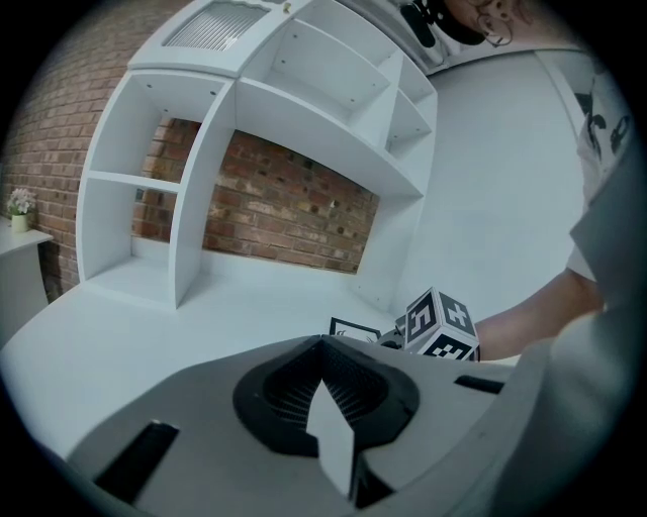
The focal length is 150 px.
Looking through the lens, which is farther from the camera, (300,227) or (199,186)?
(300,227)

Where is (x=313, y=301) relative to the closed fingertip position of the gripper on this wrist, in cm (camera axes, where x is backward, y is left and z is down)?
(-42.0, 4.5, 10.3)

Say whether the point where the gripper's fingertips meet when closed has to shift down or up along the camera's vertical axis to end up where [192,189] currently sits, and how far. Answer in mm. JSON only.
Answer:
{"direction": "up", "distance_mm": 192}

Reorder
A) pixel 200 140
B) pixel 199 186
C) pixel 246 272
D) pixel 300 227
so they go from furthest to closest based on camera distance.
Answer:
pixel 300 227
pixel 246 272
pixel 199 186
pixel 200 140

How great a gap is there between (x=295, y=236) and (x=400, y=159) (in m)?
0.640

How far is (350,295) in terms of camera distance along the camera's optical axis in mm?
702

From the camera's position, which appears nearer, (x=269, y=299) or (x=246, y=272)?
(x=269, y=299)

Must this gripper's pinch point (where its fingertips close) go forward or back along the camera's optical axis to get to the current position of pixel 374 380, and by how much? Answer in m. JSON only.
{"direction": "back", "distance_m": 0.055}

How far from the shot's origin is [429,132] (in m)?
0.500

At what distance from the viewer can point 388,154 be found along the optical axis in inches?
15.84

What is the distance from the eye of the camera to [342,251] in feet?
2.725

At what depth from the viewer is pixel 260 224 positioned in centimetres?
58.8

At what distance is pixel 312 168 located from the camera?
2.045 feet

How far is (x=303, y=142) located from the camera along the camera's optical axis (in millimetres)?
430

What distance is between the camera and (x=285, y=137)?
1.368 feet

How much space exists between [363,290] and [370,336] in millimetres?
367

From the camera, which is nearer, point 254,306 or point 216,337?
point 216,337

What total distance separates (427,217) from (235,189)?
752mm

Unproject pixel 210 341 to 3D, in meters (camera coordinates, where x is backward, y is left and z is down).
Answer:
(-0.223, 0.209, 0.155)

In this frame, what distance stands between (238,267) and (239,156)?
1.375ft

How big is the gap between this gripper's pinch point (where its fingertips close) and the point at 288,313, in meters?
0.335

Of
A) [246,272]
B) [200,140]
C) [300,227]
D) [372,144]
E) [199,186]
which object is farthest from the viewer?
[300,227]

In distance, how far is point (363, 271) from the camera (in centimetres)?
78.0

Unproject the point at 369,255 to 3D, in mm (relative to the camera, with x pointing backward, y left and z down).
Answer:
(-764, -230, -8)

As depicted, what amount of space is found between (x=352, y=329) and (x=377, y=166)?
52.8 cm

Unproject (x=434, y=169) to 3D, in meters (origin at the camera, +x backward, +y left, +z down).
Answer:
(-0.509, -0.460, -0.373)

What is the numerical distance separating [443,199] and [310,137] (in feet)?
1.719
